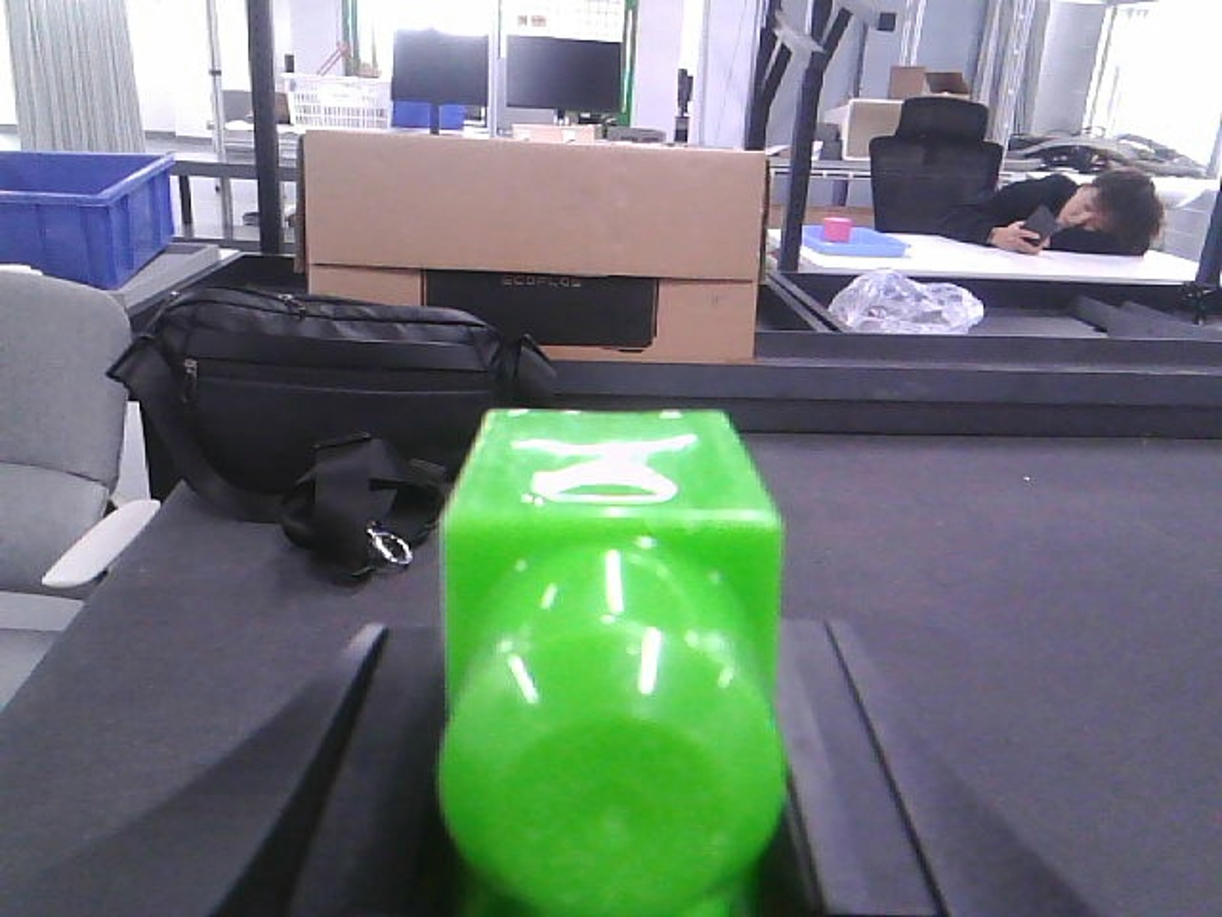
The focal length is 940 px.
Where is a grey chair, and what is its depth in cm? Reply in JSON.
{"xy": [56, 440], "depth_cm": 111.9}
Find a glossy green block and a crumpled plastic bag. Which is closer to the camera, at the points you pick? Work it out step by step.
Glossy green block: at (611, 553), depth ~ 8.3 cm
Crumpled plastic bag: at (907, 298), depth ~ 169.8 cm
Depths: 8.3 < 169.8
Closer to the camera: glossy green block
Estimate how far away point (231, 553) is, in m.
0.709
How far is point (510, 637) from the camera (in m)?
0.078
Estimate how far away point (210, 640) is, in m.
0.606
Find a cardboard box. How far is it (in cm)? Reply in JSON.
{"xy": [535, 232], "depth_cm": 92.2}
